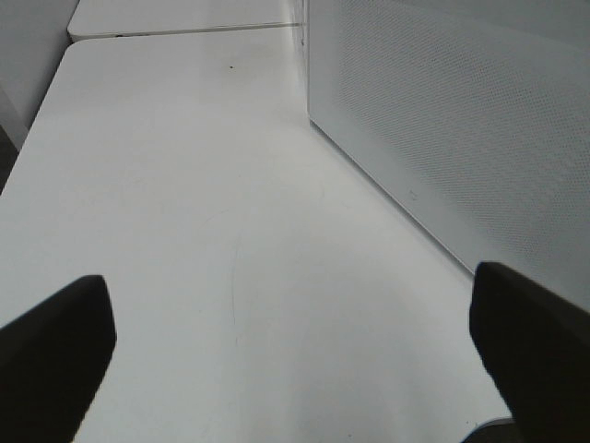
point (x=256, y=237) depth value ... 44.6 centimetres.
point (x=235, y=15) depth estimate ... 74.3 centimetres.
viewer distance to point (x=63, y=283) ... 41.9 centimetres.
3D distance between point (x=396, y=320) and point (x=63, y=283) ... 30.0 centimetres.
